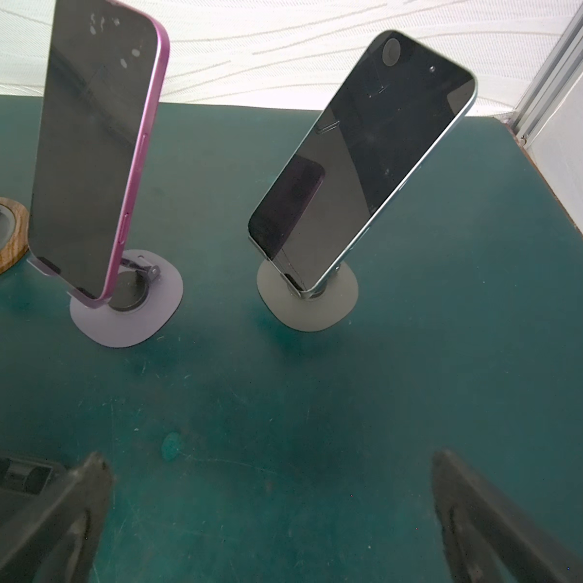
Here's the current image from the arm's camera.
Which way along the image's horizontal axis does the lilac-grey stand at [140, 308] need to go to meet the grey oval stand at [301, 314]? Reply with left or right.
Right.
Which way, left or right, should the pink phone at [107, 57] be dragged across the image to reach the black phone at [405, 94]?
Right.
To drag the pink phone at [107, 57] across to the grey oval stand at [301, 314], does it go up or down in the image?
Down.
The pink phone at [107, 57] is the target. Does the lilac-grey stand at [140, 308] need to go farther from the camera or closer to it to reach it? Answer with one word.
Closer.
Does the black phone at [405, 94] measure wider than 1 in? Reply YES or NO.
YES.
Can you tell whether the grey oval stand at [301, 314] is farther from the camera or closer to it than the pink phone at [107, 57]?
Farther.
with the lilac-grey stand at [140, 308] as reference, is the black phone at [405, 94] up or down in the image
Up.
